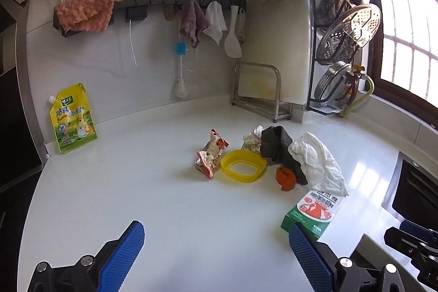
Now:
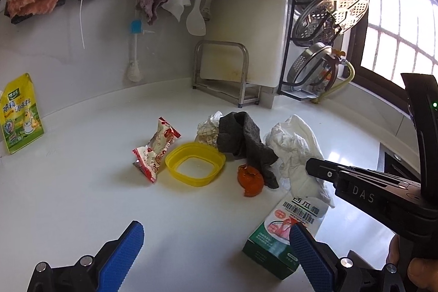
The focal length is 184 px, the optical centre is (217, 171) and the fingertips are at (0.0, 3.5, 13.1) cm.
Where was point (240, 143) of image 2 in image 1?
[277, 150]
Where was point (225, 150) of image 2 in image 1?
[266, 155]
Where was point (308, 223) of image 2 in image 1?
[328, 207]
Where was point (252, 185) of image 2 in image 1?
[287, 181]
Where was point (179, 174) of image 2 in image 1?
[231, 172]
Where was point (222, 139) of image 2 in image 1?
[264, 147]
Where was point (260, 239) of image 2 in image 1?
[294, 215]
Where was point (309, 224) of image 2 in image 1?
[330, 208]
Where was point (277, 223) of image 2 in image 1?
[305, 205]
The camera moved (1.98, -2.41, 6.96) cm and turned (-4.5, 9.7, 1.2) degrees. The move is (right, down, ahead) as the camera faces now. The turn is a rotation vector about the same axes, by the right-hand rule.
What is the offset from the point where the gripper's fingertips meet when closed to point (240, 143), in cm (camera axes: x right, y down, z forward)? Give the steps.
In image 1: (277, 150)
Lens distortion: small
Without the rotation = (277, 150) rotated by (4.5, -9.7, -1.2) degrees = (244, 135)
Shift in y = 135 - 143 = -8 px, too small to triangulate
Estimated depth ≈ 24.4 cm
Right of the camera = (x - centre x) × depth / focal length = (240 - 217) × 24.4 / 184 = 3.0 cm
Down from the camera = (y - centre y) × depth / focal length = (143 - 171) × 24.4 / 184 = -3.7 cm
From the fingertips = (right, down, depth) - fingertips = (3.0, -3.7, 24.4) - (0.0, 3.5, 13.1) = (3.0, -7.2, 11.3) cm
Would the fingertips close on that exact spot? no
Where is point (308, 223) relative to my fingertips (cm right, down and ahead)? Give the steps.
In image 1: (328, 207)
Lens distortion: significant, but it mostly cancels in the depth
Without the rotation = (328, 207) rotated by (4.5, -9.7, -1.2) degrees = (289, 188)
Shift in y = 188 - 223 = -35 px
Pixels from centre = 188 - 171 = 17 px
Depth = (focal length × move down - pixels from centre × move ahead) / shift = (184 × (-2.41) - 17 × 6.96) / (-35) = (-443.44 - 118.32) / (-35) = -561.76 / (-35) = 16.1 cm
Right of the camera ≈ 9.0 cm
Down from the camera ≈ 5.1 cm
From the fingertips = (right, down, depth) - fingertips = (9.0, 5.1, 16.1) - (0.0, 3.5, 13.1) = (9.0, 1.6, 3.0) cm
Would the fingertips close on that exact spot? no
